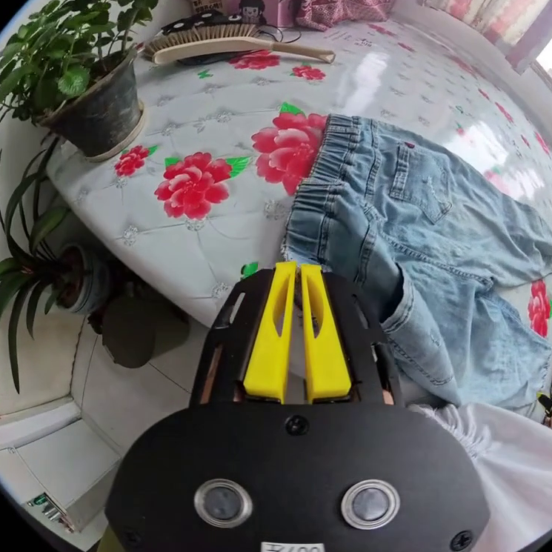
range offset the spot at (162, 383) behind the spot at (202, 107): 0.65 m
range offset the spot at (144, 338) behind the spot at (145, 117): 0.35 m
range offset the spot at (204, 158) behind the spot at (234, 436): 0.26 m
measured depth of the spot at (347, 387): 0.06 m
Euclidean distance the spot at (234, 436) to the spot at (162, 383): 1.23 m
